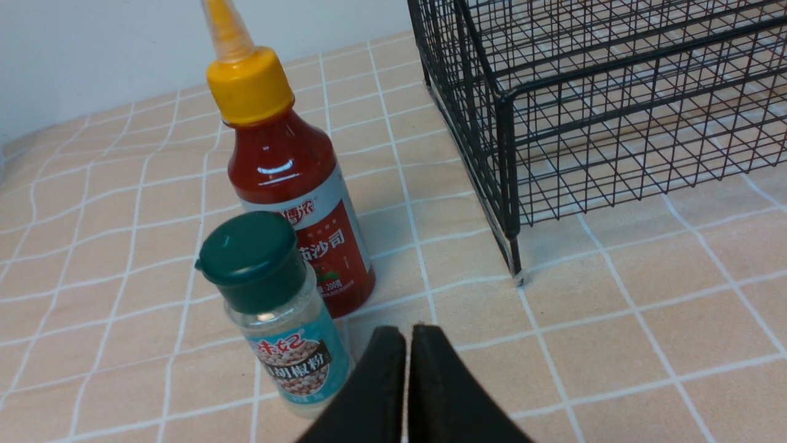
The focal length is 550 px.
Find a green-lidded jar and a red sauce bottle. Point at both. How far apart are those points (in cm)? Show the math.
Green-lidded jar: at (249, 262), depth ≈ 19.4 cm
Red sauce bottle: at (285, 173), depth ≈ 23.8 cm
Difference across the image ≈ 3.6 cm
Depth difference = 23.8 − 19.4 = 4.4 cm
Straight-line distance = √(difference across the image² + depth difference²) = √(3.6² + 4.4²) = 5.7 cm
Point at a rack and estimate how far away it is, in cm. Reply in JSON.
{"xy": [610, 99], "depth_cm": 39.4}
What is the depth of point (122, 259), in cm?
37.2
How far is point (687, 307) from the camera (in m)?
0.261
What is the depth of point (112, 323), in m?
0.330
